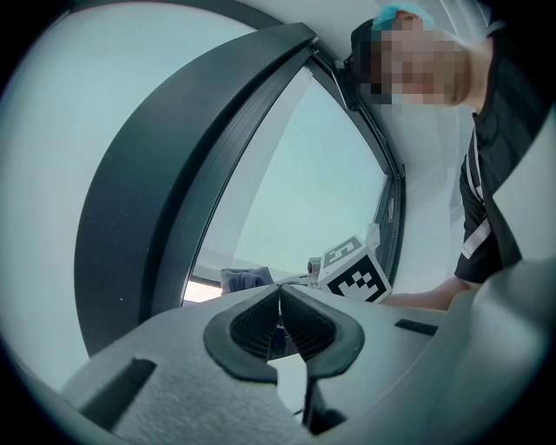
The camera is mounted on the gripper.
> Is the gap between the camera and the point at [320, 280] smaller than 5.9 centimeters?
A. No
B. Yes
A.
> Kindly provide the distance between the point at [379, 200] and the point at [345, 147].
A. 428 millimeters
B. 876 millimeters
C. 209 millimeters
A.
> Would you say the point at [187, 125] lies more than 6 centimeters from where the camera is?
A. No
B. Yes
B.
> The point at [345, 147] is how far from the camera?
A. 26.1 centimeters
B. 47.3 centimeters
B.
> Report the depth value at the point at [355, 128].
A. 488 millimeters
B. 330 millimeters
A.
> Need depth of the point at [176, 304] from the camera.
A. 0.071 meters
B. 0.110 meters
B.
